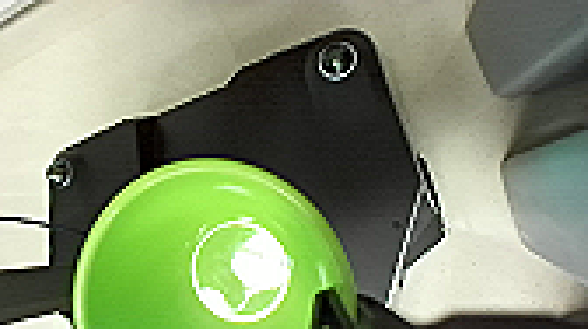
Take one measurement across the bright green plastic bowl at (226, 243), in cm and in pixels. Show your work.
True size: about 12.2 cm
Endpoints: (85, 243), (337, 243)
Apparent size = 337 - 85 = 252 px
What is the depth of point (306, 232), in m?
0.17
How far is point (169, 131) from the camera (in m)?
0.58
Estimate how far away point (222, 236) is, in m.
0.18
